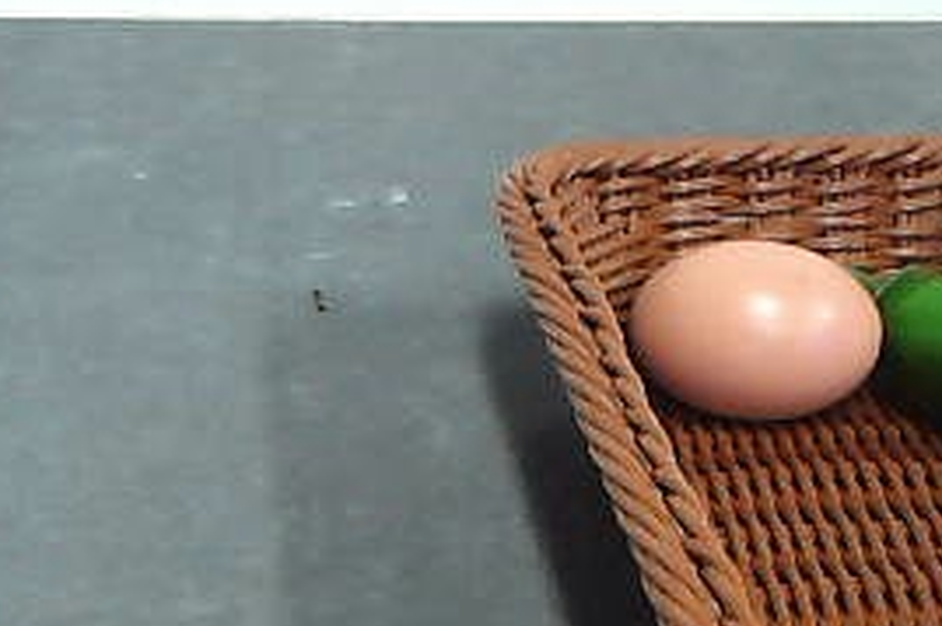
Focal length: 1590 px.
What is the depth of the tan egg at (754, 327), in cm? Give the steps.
Real size ~ 4.5 cm
Edge pixels: (754, 239), (754, 421)
Apparent size = 421 - 239 = 182 px
Depth = focal length * real size / apparent size = 1590 * 4.5 / 182 = 39.3 cm
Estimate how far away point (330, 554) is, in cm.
36.7
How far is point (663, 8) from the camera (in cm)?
73.1
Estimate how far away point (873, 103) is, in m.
0.643
